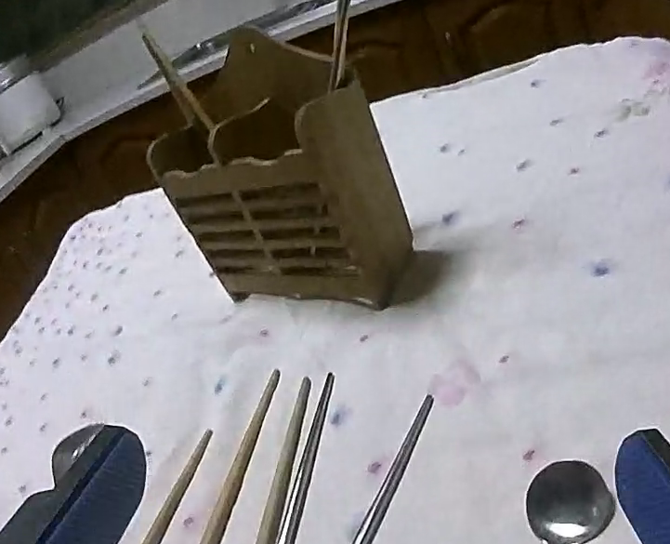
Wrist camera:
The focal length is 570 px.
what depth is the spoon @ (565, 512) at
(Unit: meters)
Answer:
~0.202 m
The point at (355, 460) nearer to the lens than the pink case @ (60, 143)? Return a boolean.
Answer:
Can't see any pink case
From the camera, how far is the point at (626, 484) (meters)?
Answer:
~0.096 m
